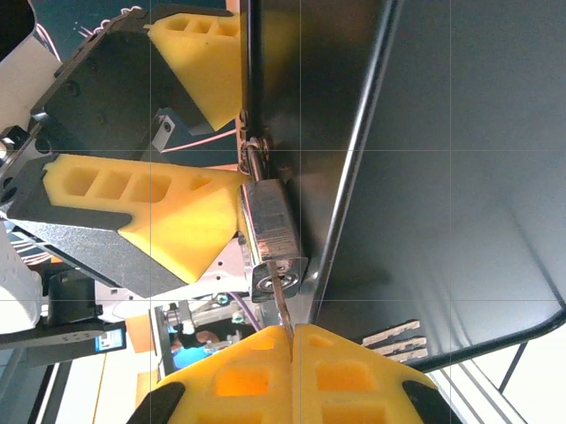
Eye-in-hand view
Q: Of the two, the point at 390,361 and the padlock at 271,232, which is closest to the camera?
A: point at 390,361
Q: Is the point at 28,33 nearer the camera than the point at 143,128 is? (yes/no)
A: Yes.
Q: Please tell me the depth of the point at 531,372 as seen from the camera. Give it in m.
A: 0.239
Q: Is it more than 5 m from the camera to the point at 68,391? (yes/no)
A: No.
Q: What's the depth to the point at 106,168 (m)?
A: 0.106
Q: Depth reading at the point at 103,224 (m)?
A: 0.095
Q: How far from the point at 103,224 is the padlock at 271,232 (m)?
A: 0.046
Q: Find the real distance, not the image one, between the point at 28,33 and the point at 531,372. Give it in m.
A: 0.339
